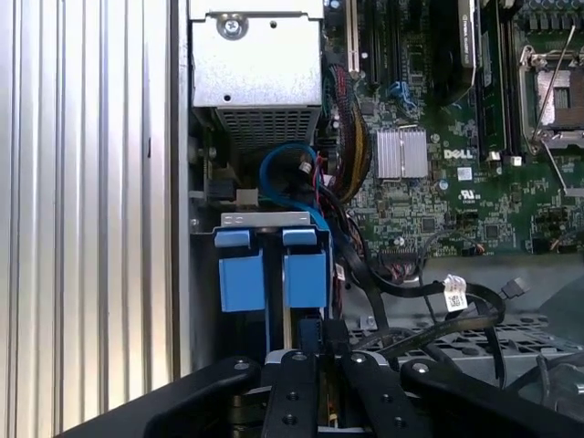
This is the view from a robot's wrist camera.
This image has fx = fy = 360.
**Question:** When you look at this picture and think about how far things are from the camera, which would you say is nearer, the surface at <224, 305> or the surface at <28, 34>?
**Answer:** The surface at <224, 305>

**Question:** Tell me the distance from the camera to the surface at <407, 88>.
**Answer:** 321 mm

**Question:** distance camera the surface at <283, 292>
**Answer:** 180 mm

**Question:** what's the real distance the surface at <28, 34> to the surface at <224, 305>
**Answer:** 341 mm

